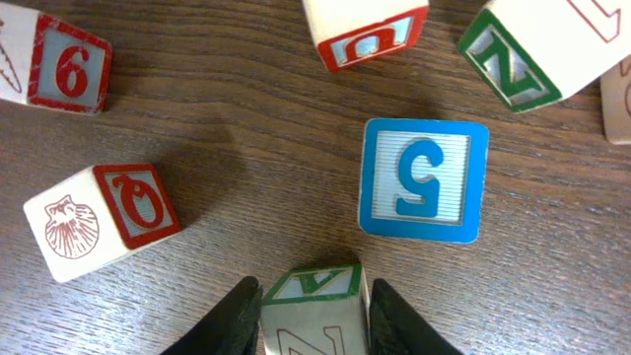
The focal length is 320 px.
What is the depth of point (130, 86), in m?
0.13
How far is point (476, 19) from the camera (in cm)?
8.4
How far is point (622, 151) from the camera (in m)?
0.10
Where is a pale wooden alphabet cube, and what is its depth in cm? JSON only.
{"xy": [104, 215], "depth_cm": 9.9}
